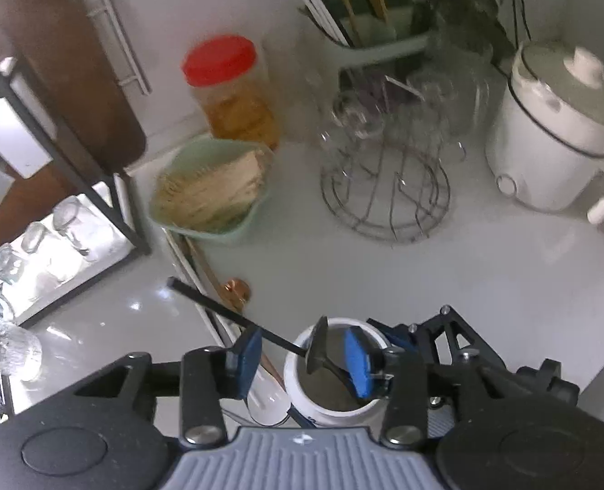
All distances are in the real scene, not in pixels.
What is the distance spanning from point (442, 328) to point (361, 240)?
19.0 centimetres

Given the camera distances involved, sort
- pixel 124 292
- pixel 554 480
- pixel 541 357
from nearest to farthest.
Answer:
pixel 554 480 < pixel 541 357 < pixel 124 292

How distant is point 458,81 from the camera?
36.0 centimetres

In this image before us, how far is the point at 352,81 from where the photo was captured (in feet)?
1.35

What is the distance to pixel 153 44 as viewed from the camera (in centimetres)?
35.3

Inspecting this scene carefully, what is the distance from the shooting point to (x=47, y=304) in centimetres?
38.3

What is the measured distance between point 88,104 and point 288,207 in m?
0.29

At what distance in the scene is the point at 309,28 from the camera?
390 millimetres

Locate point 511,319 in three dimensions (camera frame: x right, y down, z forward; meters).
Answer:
(0.246, 0.085, 0.338)

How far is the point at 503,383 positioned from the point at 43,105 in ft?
1.35

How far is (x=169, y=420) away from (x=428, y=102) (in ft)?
1.54

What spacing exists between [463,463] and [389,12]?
1.684 ft

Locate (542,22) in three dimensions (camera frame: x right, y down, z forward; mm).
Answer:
(621, -587, 569)

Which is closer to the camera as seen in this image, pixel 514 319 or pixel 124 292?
pixel 514 319

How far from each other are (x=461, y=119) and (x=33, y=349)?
25.96 inches

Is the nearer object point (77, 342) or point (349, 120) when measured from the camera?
point (349, 120)

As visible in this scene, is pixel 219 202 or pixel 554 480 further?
pixel 219 202

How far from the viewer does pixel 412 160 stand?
1.480 ft

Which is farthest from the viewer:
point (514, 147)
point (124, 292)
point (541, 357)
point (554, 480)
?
point (124, 292)

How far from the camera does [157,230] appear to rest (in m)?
0.44

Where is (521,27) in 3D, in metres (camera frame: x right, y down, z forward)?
(0.521, -0.527, 0.561)

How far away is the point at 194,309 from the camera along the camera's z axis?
0.38m

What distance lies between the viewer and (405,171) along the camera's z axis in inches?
17.45
